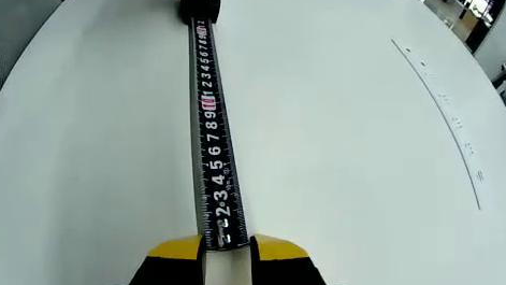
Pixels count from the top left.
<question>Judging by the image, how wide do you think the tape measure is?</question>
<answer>2.5 centimetres</answer>
